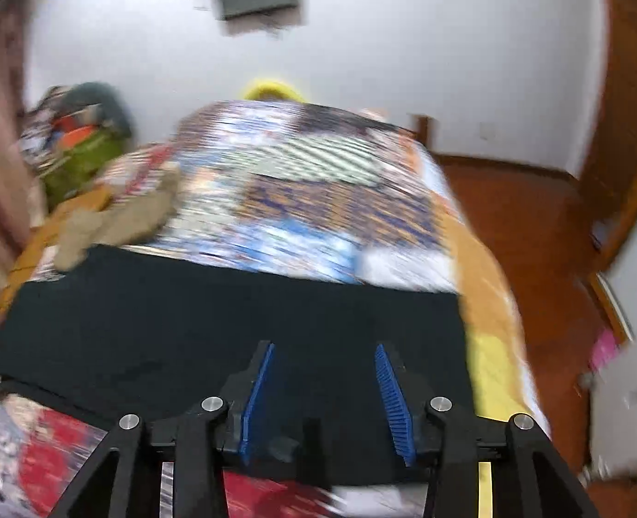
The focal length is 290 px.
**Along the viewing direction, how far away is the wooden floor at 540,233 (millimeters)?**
about 1117 mm

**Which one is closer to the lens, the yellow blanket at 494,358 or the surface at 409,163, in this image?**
the yellow blanket at 494,358

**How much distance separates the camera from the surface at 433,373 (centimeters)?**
about 20.6 cm

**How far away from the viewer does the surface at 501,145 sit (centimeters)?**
about 147.0 cm

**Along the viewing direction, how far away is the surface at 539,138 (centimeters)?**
about 136.3 cm

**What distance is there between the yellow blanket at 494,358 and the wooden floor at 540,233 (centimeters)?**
about 130.8 cm

